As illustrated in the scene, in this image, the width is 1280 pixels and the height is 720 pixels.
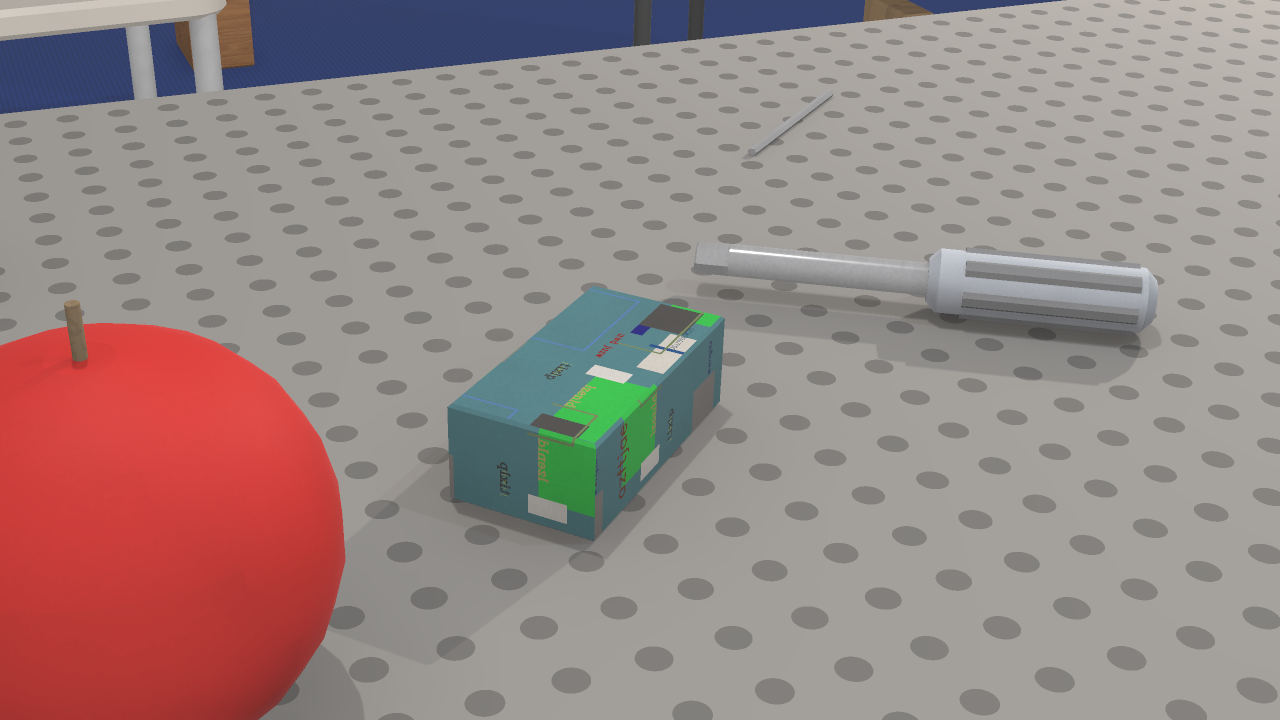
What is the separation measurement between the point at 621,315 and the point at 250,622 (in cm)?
16.0

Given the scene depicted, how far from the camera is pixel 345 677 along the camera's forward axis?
314mm

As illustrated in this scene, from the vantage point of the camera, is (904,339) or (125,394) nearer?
(125,394)

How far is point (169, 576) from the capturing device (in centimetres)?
25.0

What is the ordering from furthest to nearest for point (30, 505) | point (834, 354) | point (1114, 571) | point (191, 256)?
point (191, 256), point (834, 354), point (1114, 571), point (30, 505)

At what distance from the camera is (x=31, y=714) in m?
0.251

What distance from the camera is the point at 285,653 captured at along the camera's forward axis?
0.271m

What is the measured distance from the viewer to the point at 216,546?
255mm

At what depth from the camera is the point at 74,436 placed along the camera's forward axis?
0.828 ft

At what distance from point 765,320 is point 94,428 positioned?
0.777ft

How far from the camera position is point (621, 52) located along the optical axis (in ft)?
2.195

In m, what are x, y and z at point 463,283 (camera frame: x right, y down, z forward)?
(-0.052, -0.023, 0.471)

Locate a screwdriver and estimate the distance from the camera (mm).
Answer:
[967,283], 449 mm

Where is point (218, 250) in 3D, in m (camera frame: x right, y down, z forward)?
(-0.128, -0.033, 0.486)

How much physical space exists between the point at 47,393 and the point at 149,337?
24 mm

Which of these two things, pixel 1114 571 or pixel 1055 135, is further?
pixel 1055 135

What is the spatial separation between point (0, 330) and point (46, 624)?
0.704 ft

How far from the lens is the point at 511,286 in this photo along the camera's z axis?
0.470 m
